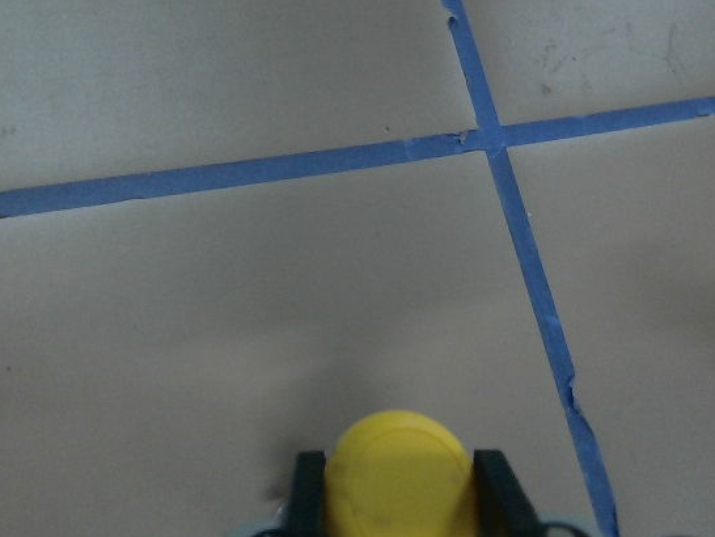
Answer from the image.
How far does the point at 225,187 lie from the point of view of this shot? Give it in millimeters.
238 mm
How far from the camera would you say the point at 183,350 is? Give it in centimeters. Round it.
22 cm
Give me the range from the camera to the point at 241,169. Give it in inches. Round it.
9 in
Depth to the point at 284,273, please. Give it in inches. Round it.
9 in
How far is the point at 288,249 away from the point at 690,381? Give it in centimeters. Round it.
18 cm
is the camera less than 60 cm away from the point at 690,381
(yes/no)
yes
